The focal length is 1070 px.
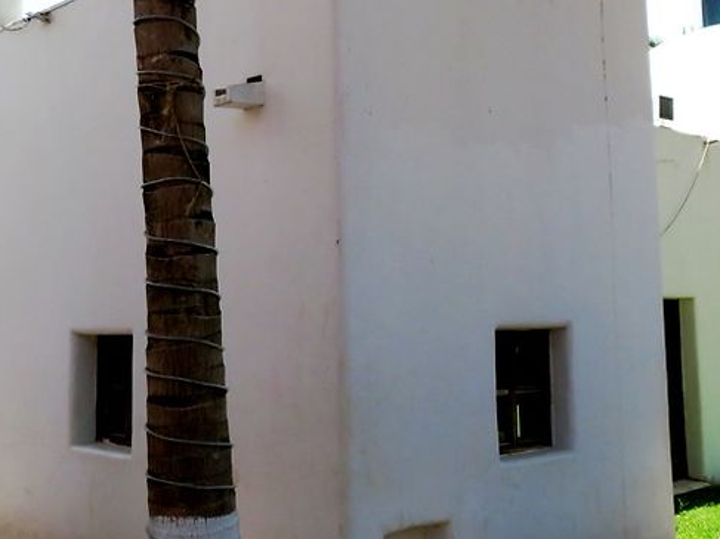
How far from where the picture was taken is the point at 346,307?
681 cm

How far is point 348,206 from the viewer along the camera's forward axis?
22.5 ft

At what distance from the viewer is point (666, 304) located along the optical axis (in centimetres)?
1327

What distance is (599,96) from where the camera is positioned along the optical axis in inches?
357

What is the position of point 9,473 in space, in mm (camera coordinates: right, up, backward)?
(-3059, -1779, -9281)

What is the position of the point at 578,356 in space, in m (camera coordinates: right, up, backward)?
(1.70, -0.67, -8.65)

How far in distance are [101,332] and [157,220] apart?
4177 mm

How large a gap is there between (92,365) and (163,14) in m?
4.79

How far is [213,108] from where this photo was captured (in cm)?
773

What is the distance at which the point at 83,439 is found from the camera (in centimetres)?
875

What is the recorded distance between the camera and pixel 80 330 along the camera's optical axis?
28.2ft

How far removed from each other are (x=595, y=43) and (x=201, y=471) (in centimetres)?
592

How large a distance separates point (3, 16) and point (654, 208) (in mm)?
6217

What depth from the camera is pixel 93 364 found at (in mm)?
8805

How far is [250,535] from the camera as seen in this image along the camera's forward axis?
7.29 meters

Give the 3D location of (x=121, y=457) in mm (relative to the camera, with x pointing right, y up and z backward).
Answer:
(-1825, -1432, -8196)

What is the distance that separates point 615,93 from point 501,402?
2861mm
